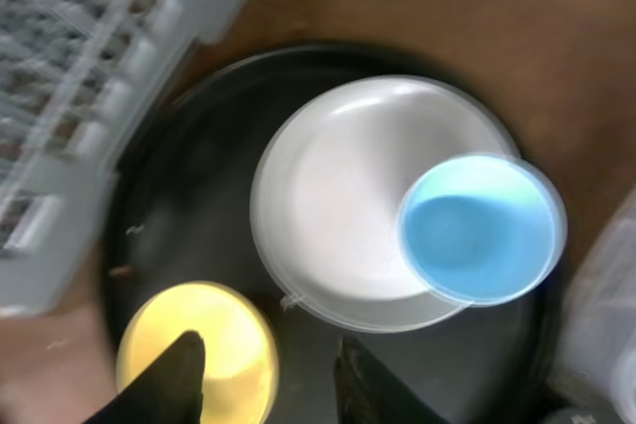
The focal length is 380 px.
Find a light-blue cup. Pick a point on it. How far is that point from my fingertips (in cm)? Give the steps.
Where the fingertips would meet: pixel (265, 351), depth ≈ 9.5 cm
Light-blue cup: pixel (483, 213), depth ≈ 25.1 cm
Forward = object depth − fingertip depth = 25.1 − 9.5 = 15.6 cm
Right of the fingertips ≈ 14.4 cm
Down from the fingertips ≈ -3.3 cm
Total distance = √(forward² + right² + down²) = √(15.6² + 14.4² + (-3.3)²) = 21.5 cm
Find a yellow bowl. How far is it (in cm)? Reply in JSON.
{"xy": [200, 306], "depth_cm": 31.9}
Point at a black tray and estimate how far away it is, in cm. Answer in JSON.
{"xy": [470, 360], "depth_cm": 26.6}
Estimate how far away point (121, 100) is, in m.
0.319
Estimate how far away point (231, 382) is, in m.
0.311
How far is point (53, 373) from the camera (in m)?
0.370
